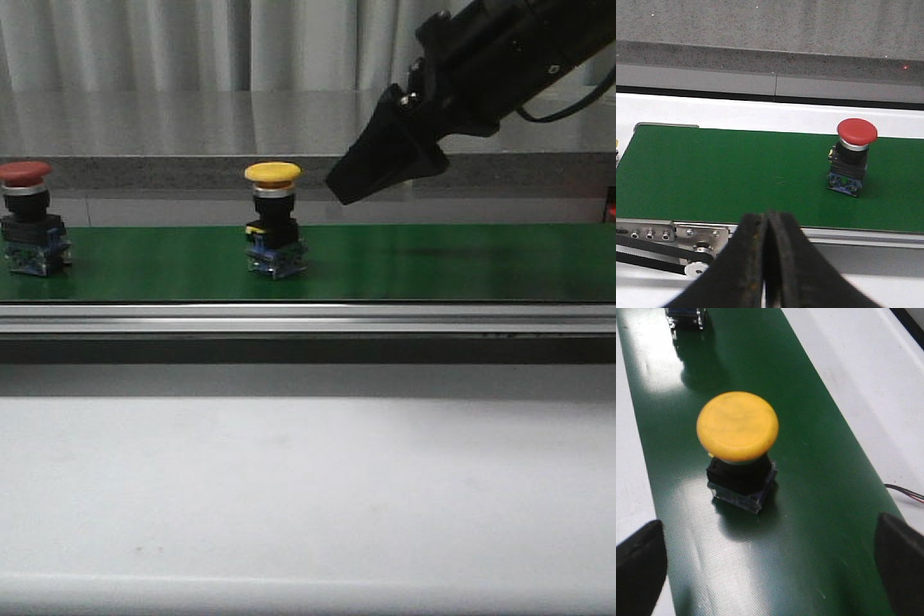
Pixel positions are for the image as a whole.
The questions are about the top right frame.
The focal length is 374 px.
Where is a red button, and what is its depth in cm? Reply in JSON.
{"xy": [855, 153], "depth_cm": 36.4}
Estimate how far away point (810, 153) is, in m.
0.443
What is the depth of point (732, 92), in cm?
65.4
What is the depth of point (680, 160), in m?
0.423
